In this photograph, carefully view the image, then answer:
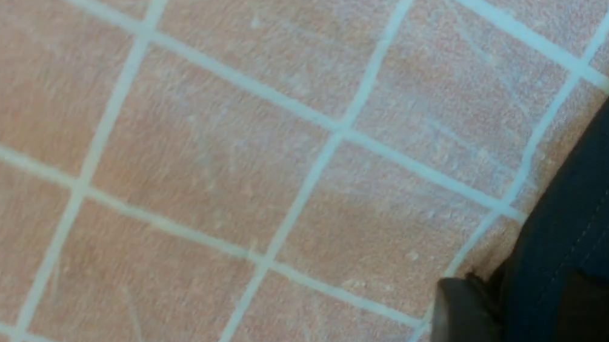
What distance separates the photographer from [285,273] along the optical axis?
0.143m

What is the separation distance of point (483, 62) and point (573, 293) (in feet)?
0.188

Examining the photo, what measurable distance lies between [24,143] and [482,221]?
0.374 feet

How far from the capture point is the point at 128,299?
13.9 cm

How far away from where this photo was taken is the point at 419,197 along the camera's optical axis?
0.141 metres

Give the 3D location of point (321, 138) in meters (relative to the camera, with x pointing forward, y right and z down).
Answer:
(0.133, 0.004, -0.008)

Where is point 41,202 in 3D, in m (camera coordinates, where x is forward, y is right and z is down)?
(0.129, -0.061, 0.007)

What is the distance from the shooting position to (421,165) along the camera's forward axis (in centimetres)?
13.8

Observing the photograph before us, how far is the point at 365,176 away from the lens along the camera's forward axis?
0.138 m

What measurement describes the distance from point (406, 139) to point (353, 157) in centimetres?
1.4

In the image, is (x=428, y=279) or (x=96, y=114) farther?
(x=428, y=279)

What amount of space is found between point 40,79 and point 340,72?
0.066m

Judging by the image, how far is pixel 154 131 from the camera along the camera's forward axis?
0.127 m

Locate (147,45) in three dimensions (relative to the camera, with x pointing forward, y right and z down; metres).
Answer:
(0.122, -0.034, -0.028)

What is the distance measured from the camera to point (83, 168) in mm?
128

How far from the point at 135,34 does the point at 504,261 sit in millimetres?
111

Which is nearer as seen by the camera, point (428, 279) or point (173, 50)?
point (173, 50)

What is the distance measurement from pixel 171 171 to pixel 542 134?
0.094 metres

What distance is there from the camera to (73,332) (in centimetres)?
14.0

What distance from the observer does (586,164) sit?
141 mm
